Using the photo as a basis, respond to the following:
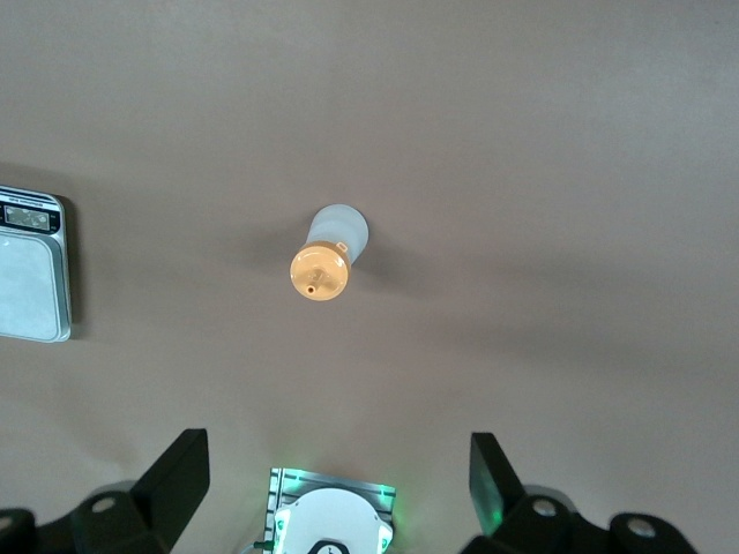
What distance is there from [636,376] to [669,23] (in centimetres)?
42.3

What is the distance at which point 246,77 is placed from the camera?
497mm

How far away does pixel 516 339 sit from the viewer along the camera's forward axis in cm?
58.9

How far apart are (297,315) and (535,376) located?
332 mm

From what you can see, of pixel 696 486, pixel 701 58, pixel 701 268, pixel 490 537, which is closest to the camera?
pixel 490 537

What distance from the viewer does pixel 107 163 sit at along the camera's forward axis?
539mm

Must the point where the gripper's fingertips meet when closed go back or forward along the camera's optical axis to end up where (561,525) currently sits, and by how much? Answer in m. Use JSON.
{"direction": "back", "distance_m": 0.066}

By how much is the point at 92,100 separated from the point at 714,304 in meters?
0.793

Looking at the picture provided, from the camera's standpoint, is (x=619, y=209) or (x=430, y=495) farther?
(x=430, y=495)

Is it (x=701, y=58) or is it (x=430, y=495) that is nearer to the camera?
(x=701, y=58)

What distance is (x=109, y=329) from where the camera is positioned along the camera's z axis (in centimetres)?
61.8

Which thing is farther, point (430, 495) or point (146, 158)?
point (430, 495)

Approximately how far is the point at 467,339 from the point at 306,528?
0.360 m

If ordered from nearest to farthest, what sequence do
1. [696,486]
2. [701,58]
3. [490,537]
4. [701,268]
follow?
[490,537] → [701,58] → [701,268] → [696,486]

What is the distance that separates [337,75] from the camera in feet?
1.613

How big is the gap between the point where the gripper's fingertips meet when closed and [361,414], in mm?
498

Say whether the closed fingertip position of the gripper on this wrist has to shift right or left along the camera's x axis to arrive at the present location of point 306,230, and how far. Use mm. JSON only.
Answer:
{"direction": "left", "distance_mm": 71}

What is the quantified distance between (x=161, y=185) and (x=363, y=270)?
0.884 feet

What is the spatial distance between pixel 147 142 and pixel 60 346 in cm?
33.2

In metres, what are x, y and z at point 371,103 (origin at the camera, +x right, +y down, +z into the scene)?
(-0.001, -0.197, 0.499)

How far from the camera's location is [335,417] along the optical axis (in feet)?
2.123

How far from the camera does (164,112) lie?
1.690ft

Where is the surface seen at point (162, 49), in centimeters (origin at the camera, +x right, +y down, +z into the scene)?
(-23.4, -25.6, 49.2)

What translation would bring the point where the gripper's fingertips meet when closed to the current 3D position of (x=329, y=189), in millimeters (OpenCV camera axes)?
(-40, -167, 371)

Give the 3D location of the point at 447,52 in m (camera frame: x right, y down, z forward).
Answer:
(0.081, -0.244, 0.477)

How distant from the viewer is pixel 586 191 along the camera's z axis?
519 mm

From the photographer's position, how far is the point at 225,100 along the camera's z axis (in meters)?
0.507
